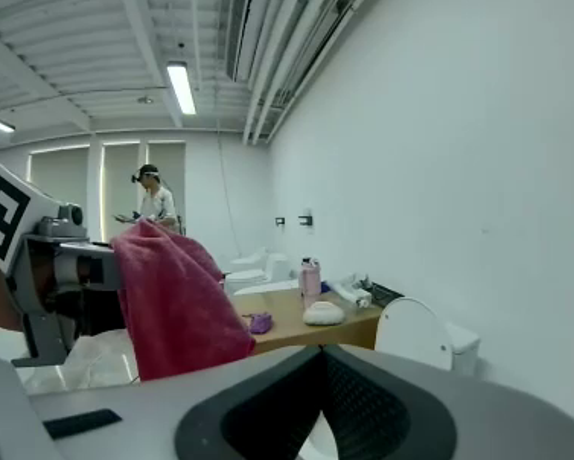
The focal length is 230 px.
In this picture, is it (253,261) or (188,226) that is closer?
(253,261)

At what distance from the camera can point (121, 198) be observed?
3914 mm

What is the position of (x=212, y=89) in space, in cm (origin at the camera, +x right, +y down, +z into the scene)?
(-113.5, -205.2, 305.4)

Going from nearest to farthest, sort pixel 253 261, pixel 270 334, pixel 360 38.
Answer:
pixel 270 334
pixel 360 38
pixel 253 261

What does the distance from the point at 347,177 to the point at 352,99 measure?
558 mm

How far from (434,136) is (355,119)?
73.1 cm

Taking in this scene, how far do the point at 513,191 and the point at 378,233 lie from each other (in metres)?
0.78

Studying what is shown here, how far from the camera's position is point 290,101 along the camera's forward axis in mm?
2698

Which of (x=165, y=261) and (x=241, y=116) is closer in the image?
(x=165, y=261)

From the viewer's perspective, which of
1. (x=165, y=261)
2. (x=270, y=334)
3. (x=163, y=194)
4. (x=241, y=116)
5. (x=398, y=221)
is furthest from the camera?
(x=241, y=116)

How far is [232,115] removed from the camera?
3970mm

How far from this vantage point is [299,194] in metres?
2.63

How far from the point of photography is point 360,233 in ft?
4.72

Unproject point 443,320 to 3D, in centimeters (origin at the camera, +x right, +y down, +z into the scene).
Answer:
(64.6, 38.3, 78.3)

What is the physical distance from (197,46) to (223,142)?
8.174 feet

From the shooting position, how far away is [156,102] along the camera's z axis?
3061mm

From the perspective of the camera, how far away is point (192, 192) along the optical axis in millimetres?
4151

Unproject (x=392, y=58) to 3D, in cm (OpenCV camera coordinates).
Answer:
(54.9, -95.6, 101.1)

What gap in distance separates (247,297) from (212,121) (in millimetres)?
3842

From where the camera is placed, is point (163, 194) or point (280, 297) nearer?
point (280, 297)

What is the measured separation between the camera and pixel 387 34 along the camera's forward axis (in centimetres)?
101.1

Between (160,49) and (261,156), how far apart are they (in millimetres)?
2598

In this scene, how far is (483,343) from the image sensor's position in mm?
591
